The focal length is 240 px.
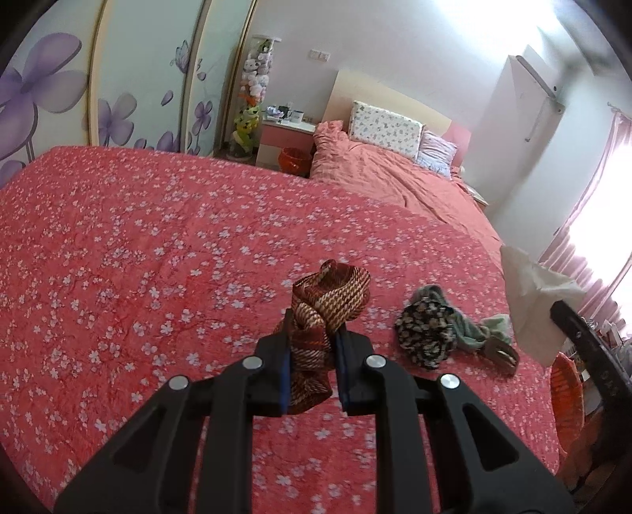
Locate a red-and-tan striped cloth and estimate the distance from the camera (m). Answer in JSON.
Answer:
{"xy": [336, 293], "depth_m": 0.112}

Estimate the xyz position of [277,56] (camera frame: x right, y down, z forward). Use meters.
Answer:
(-0.312, -1.676, 1.475)

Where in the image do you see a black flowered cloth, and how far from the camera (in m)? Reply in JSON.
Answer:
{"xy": [425, 334], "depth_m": 0.210}

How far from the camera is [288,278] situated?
0.821ft

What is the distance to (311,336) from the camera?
0.318 ft

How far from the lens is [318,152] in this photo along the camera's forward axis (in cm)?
134.5

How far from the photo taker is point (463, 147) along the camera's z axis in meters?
1.93

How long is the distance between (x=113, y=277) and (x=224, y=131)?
2.12 metres

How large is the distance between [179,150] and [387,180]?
127.4 cm

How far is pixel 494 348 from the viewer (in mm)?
231

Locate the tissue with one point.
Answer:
(533,297)

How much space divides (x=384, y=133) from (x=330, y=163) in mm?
835

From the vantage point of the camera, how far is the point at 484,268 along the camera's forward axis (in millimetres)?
418

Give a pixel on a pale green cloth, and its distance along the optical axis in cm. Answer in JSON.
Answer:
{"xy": [490, 328], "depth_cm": 26.8}

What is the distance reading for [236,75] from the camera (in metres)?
1.49

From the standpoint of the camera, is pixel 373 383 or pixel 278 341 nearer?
pixel 373 383

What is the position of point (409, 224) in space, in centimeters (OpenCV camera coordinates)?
(17.6, -6.4, 42.8)

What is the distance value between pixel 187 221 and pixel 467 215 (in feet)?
5.44

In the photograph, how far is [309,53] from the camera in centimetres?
146.9

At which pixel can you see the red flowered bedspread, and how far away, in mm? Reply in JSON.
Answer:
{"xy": [158, 257], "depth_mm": 212}

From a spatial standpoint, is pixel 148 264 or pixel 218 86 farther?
pixel 218 86

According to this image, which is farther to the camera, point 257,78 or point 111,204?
point 257,78
